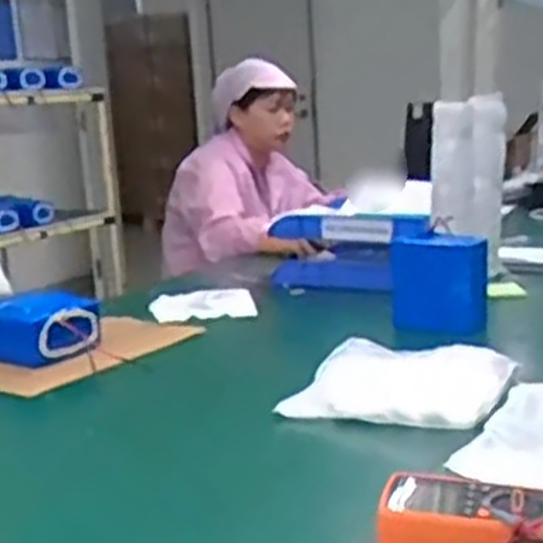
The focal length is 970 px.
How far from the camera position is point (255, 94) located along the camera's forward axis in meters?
2.12

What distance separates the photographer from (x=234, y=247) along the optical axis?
202.9 centimetres

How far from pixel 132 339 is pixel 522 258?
76.8cm

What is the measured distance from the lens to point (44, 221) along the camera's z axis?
2778 millimetres

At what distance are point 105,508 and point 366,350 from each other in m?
0.38

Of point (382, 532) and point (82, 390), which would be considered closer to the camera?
point (382, 532)

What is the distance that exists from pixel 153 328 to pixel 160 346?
30 millimetres

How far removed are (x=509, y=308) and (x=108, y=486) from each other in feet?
2.40

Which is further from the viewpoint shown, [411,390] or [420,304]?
[420,304]

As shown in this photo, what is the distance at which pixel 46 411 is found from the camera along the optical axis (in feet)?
4.02

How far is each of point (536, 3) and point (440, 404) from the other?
1196 millimetres

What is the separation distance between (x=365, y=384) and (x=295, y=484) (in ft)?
0.64

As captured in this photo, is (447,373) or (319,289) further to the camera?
(319,289)

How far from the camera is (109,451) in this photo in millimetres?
1228

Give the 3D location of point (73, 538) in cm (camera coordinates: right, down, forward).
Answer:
(-21.5, 29.0, 105.7)

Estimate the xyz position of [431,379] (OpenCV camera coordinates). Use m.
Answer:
(0.189, 0.127, 1.133)

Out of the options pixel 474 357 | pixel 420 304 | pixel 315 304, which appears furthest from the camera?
pixel 315 304

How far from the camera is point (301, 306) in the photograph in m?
1.64

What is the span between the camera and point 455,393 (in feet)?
3.58

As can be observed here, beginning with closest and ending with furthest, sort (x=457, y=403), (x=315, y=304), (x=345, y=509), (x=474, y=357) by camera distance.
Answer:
(x=345, y=509) < (x=457, y=403) < (x=474, y=357) < (x=315, y=304)

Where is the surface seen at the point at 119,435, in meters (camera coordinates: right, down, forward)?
(-0.194, 0.212, 1.255)

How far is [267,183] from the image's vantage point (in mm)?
2214

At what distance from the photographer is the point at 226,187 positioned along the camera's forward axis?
211.2cm
